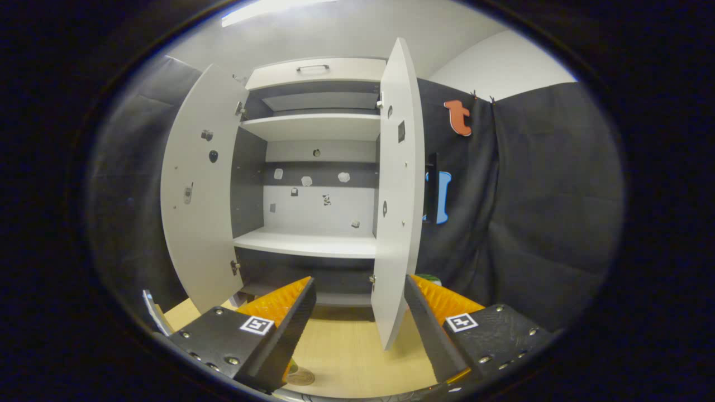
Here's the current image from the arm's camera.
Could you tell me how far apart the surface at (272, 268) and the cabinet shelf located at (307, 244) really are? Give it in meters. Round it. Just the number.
0.32

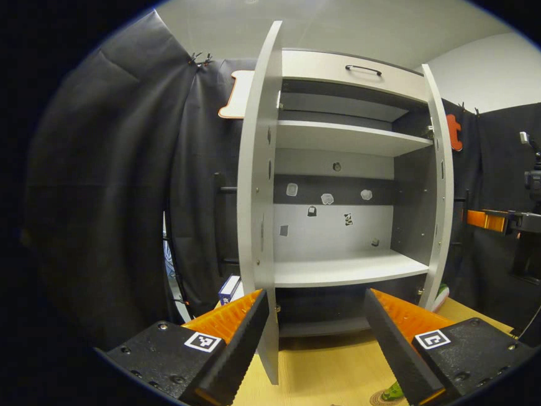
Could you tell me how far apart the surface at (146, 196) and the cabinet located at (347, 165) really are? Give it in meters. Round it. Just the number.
0.76

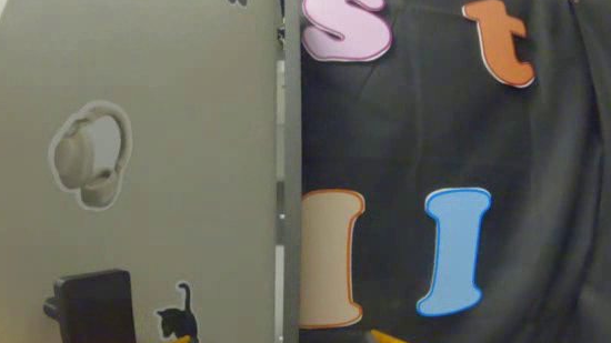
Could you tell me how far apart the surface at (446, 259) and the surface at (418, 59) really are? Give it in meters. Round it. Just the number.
0.50

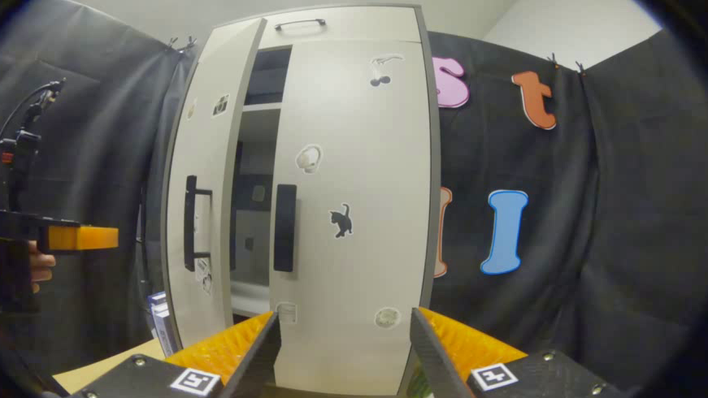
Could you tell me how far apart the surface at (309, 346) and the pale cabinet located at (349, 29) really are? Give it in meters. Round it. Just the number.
0.74

